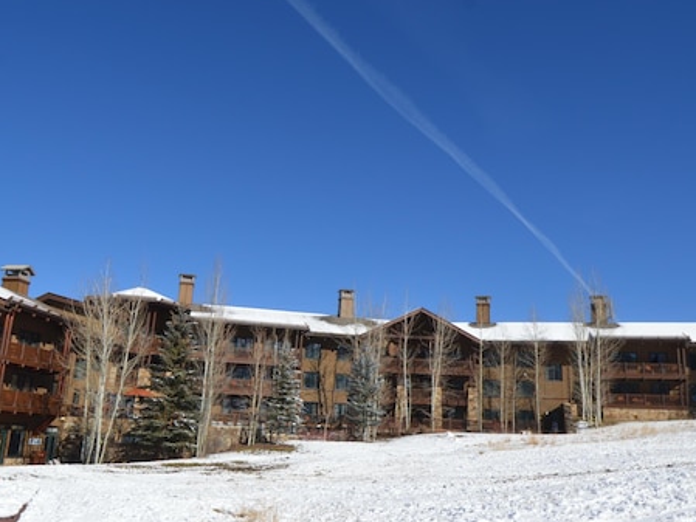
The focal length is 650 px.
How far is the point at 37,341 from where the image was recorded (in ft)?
126

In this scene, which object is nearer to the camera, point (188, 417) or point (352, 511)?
point (352, 511)

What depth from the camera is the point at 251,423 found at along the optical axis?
40.1 meters

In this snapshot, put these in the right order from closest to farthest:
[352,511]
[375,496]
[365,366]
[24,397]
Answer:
[352,511] → [375,496] → [24,397] → [365,366]

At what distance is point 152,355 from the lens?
44088 millimetres

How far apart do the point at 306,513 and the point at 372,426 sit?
27753 millimetres

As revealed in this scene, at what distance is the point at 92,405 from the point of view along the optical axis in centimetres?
3822

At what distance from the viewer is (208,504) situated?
1551 centimetres

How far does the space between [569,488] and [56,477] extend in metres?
17.0

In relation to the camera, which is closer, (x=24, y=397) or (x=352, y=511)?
(x=352, y=511)

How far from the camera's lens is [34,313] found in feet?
120

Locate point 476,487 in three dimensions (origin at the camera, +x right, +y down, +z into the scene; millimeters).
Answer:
(3276, 5775, 16369)

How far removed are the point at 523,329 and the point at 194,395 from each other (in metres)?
26.4

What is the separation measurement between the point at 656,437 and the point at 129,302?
3015 cm

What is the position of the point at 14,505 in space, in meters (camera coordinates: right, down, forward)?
(-6.72, 4.95, 12.77)

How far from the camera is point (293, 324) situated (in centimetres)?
4604

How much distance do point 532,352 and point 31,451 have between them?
1324 inches

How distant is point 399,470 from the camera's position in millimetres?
24502

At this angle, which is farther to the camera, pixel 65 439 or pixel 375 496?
pixel 65 439

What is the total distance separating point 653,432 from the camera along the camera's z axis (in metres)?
29.9

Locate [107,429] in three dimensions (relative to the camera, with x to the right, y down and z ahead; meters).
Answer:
(-13.31, 9.38, 35.32)

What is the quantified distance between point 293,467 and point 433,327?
2253cm

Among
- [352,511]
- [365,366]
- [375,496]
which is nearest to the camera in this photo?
[352,511]
